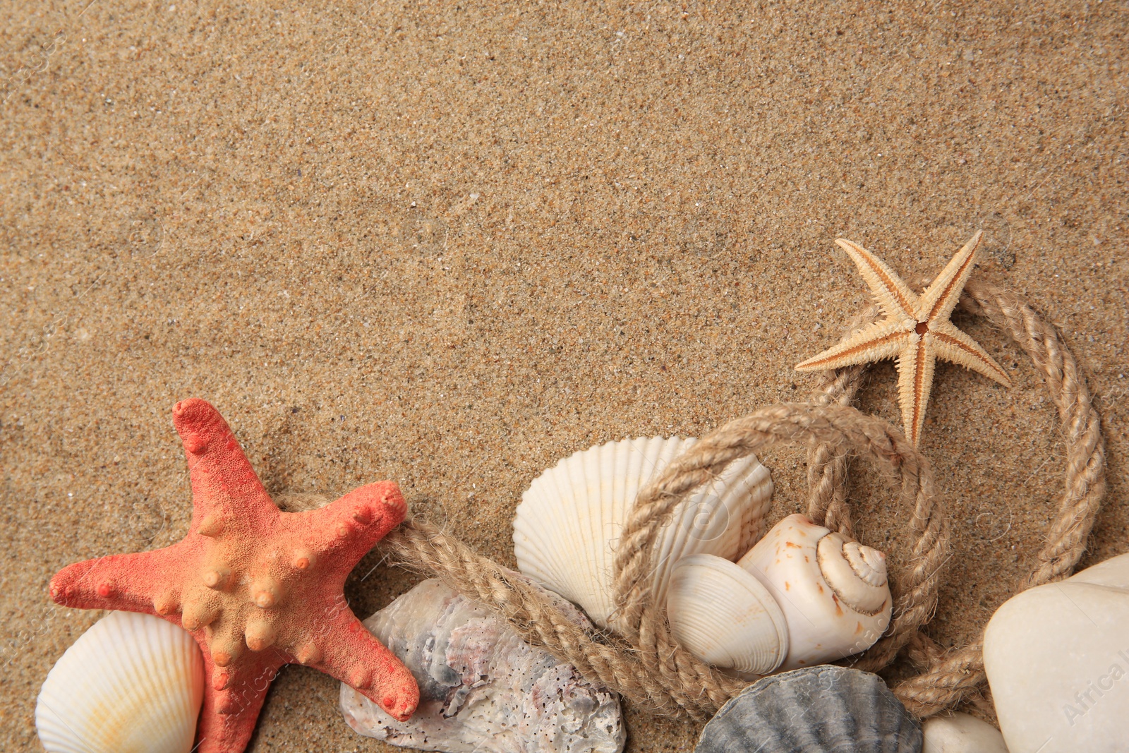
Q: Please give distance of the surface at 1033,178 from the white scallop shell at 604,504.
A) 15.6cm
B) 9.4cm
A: A)
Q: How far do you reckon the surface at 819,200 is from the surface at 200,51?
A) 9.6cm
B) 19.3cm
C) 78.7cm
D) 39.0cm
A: B)
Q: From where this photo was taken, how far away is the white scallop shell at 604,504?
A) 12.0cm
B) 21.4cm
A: B)
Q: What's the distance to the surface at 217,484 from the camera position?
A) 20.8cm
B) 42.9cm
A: A)
